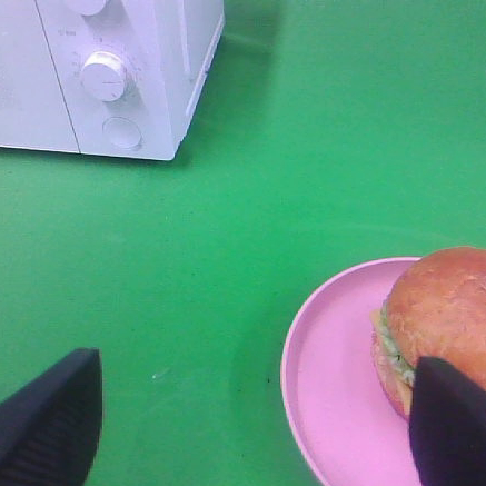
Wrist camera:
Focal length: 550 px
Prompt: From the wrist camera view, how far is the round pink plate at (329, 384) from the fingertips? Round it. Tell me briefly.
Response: It's 0.27 m.

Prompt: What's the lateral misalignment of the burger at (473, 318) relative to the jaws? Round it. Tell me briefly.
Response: Something like 0.11 m to the right.

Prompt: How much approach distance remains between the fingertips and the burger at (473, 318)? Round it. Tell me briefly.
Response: The burger at (473, 318): 0.17 m.

